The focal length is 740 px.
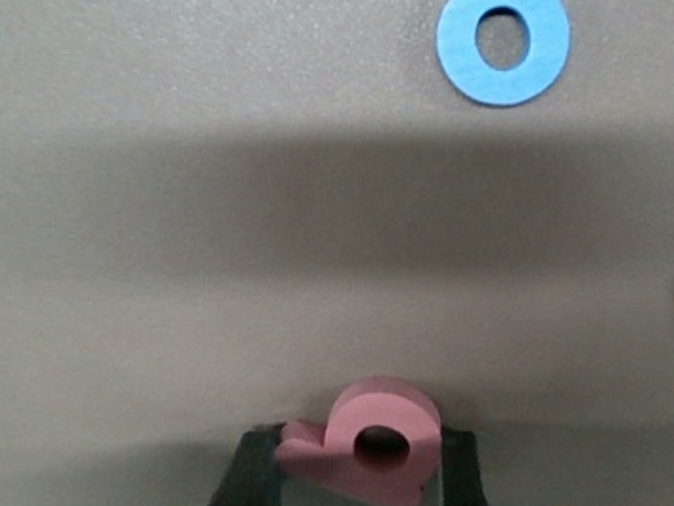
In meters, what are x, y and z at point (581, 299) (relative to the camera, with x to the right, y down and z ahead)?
(0.051, 0.010, 0.153)

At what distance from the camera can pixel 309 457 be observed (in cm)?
15.6

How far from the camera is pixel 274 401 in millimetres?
163

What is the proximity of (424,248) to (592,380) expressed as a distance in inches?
1.83

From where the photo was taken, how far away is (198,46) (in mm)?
146

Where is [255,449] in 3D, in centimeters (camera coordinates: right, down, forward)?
(-1.6, 4.0, 15.7)

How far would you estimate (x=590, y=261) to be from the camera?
0.151 m

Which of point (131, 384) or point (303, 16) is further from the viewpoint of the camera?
point (131, 384)

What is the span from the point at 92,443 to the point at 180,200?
0.057 m

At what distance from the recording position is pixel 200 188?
0.501ft

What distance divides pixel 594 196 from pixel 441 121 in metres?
0.035

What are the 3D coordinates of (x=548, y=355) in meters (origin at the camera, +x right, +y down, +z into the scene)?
(0.045, 0.022, 0.156)

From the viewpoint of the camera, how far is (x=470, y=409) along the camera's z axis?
0.160 meters

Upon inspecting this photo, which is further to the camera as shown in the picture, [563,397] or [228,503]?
[563,397]

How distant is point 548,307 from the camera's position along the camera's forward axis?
0.504 ft

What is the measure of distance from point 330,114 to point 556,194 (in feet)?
0.160

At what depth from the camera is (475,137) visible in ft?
0.480

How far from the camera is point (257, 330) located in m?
0.159

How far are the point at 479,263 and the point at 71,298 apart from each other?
85 millimetres

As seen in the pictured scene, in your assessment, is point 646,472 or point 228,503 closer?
point 228,503
